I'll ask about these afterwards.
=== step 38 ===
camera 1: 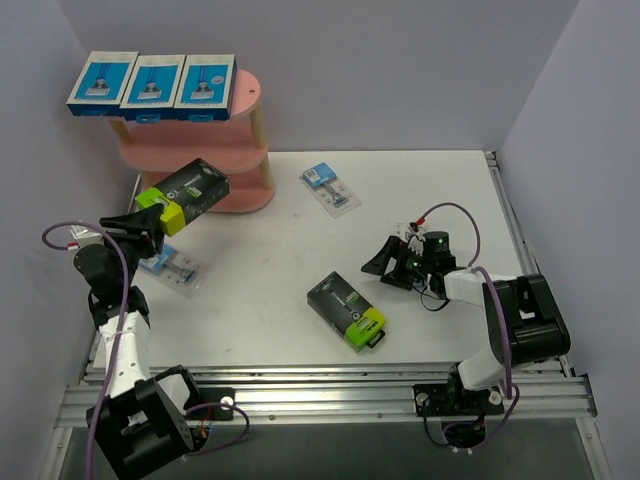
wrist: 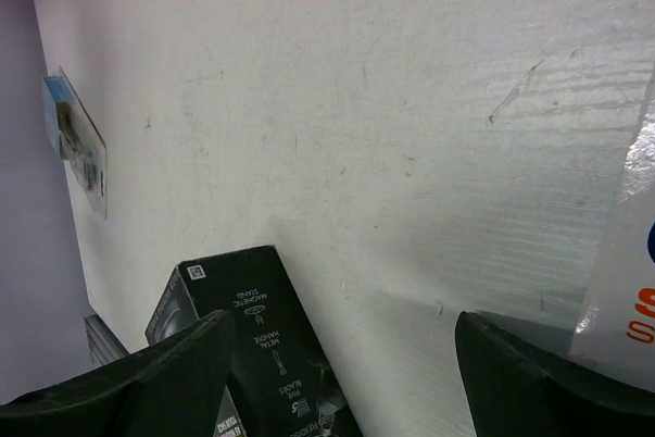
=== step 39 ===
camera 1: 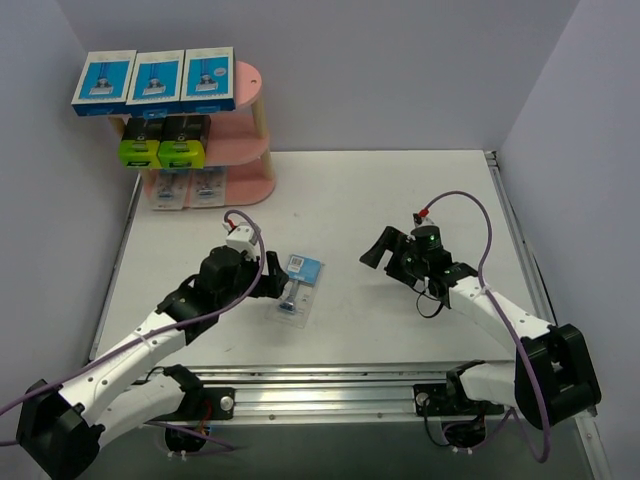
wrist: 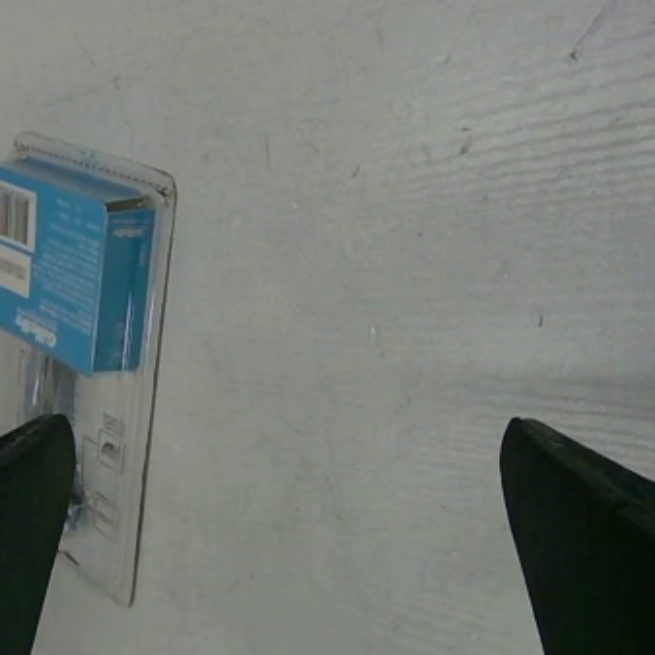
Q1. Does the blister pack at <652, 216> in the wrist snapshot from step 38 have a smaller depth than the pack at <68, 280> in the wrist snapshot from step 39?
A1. Yes.

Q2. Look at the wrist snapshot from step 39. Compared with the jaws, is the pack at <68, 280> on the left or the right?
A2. Left.

